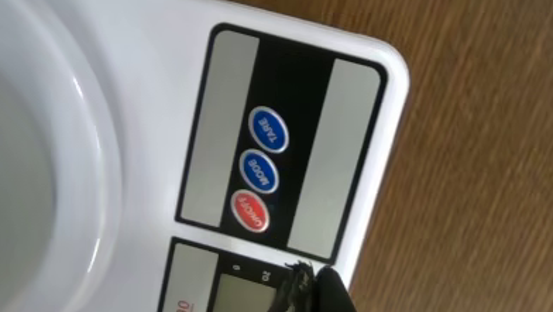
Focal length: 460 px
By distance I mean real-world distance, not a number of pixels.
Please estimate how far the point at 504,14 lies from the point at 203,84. Roughly 3.8 in.
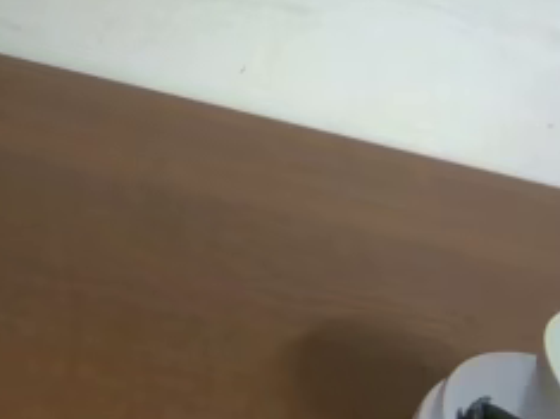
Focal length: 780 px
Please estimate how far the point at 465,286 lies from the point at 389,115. Roughly 8.0 in.
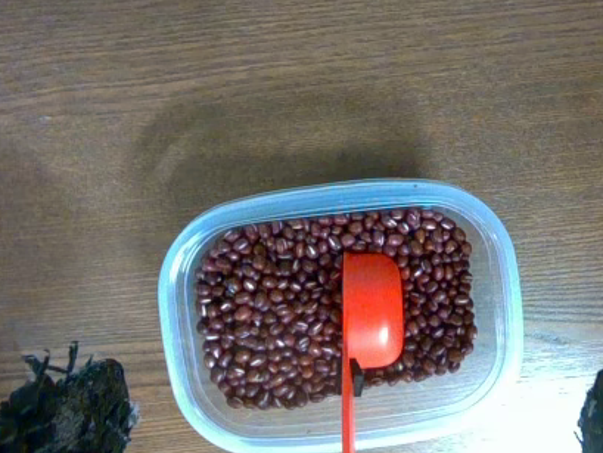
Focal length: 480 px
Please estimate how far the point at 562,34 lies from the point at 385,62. Roughly 4.2 in.
